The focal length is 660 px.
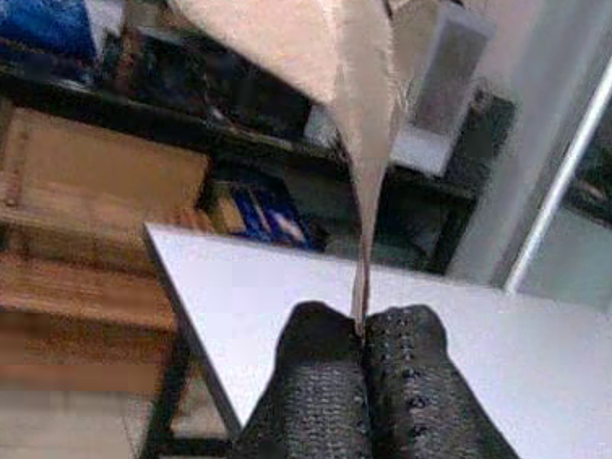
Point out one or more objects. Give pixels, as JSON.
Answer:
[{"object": "thin cardboard scrap", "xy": [310, 12]}]

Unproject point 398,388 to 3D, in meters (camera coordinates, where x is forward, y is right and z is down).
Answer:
(0.072, 0.010, 0.018)

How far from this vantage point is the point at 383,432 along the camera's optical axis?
0.068 m

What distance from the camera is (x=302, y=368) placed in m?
0.072

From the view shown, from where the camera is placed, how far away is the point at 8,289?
1222mm

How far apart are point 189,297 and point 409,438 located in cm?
49.4

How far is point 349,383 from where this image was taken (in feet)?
0.235

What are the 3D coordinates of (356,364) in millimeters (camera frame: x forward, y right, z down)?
(78, 6, 16)

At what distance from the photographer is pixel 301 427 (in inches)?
2.47

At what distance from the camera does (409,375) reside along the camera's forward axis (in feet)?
0.244

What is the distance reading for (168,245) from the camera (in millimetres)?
642

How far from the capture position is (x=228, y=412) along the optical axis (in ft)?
1.363
